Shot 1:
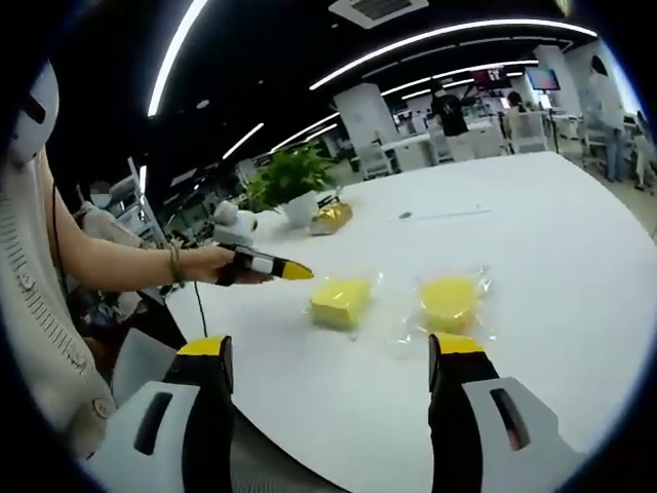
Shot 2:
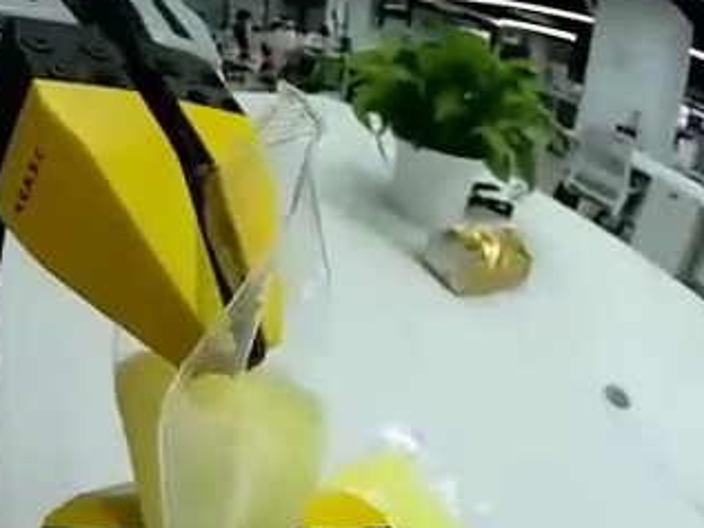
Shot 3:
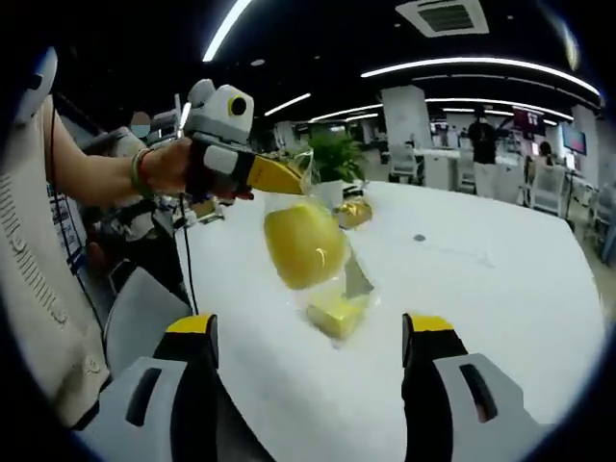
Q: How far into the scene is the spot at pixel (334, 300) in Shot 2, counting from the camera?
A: 530 mm
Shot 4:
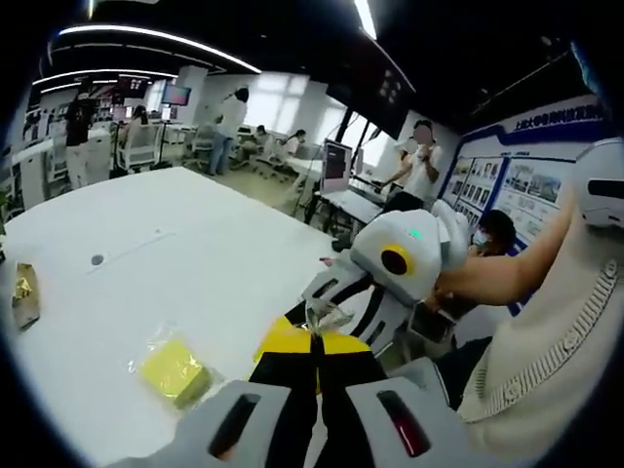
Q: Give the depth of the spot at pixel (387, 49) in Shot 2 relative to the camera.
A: 704 mm
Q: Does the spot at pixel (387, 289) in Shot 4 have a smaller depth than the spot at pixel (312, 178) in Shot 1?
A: yes
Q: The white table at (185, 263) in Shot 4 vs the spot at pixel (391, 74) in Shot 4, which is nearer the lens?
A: the white table at (185, 263) in Shot 4
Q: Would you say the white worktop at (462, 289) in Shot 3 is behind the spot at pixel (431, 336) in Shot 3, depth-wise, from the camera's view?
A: yes
